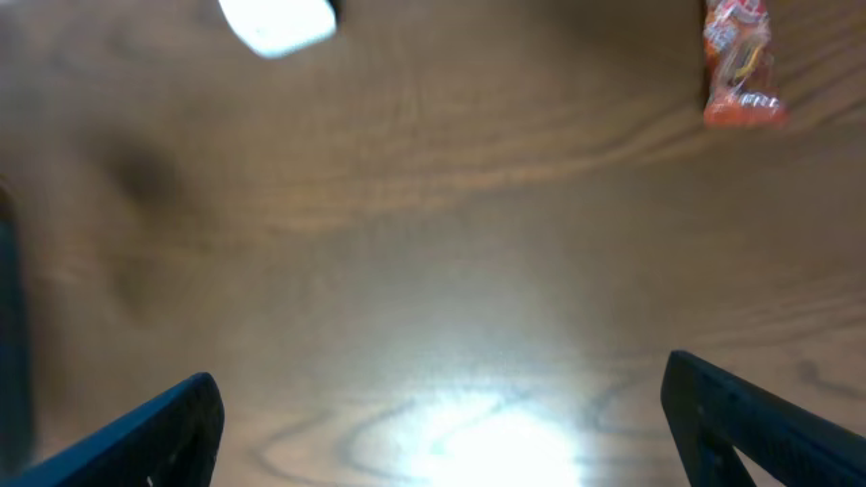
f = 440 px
* **claw tip to the orange snack packet near column 744, row 106 distance (millimetres):** 372
